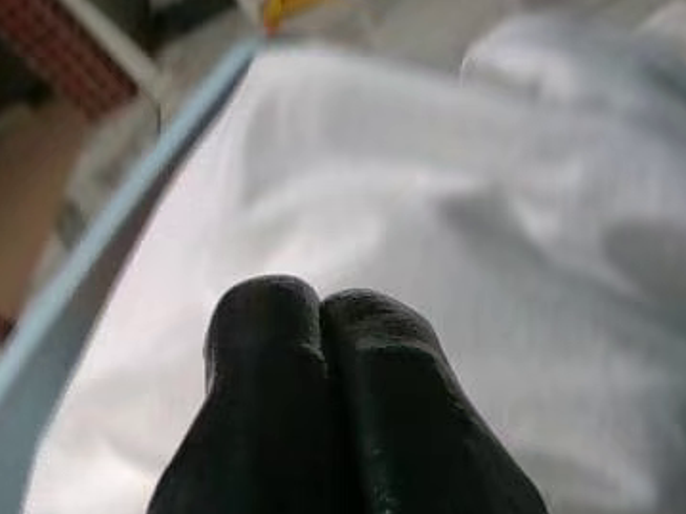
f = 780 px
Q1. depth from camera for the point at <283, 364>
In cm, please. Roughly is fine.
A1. 7 centimeters

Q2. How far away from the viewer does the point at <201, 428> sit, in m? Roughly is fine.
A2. 0.07 meters

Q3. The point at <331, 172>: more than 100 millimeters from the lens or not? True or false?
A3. True

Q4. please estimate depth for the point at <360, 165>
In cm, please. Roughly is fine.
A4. 20 centimeters

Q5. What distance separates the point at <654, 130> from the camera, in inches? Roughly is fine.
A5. 7 inches

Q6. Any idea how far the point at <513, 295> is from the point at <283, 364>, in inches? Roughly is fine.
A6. 4 inches

